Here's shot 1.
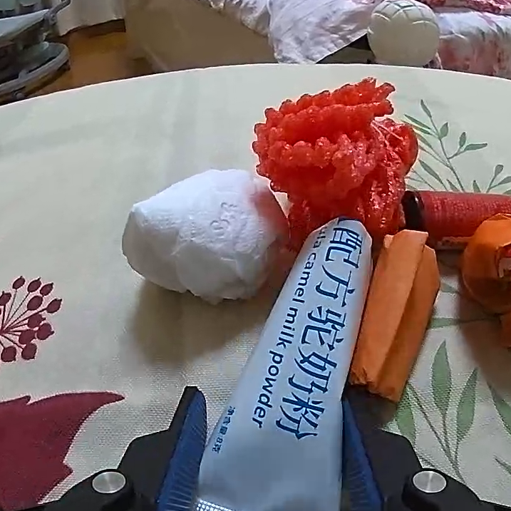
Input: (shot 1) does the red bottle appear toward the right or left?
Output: right
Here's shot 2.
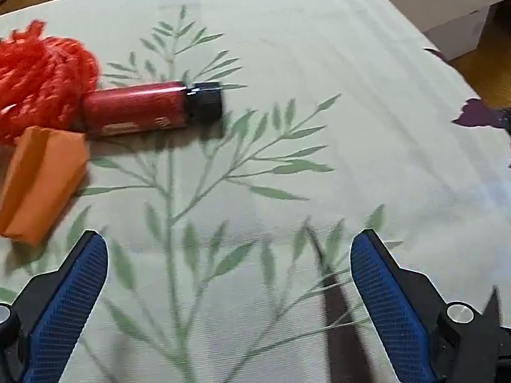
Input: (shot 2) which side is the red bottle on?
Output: left
